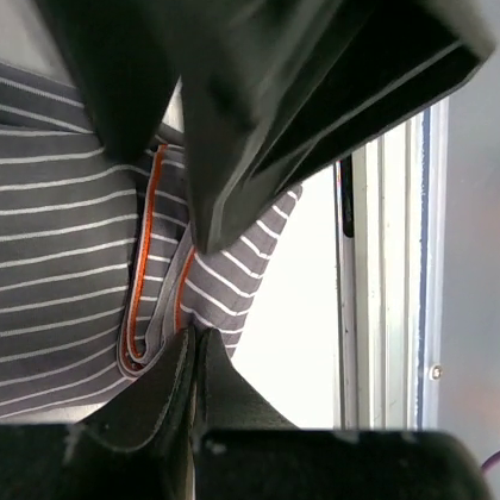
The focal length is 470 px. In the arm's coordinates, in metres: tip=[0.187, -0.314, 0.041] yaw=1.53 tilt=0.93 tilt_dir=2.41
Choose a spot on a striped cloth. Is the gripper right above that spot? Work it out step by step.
Striped cloth: at (22, 268)
Going straight down, the gripper lands at: (165, 320)
Offset right in the picture ≈ -0.048 m
Offset up in the picture ≈ 0.025 m
Picture right, in the arm's axes = (cos(yaw), sin(yaw)) = (cos(1.53), sin(1.53)) = (0.041, 0.999)
Picture up, in the arm's axes = (-sin(yaw), cos(yaw)) = (-0.999, 0.041)
Move = offset right * picture right + offset up * picture up = -0.048 * (0.041, 0.999) + 0.025 * (-0.999, 0.041) = (-0.027, -0.047) m
New position = tip + move = (0.187, -0.314) + (-0.027, -0.047) = (0.160, -0.361) m
Distance to move = sqrt((-0.027)^2 + (-0.047)^2) = 0.054 m
Lined up (within 0.02 m)? 0.054 >= 0.02, so no
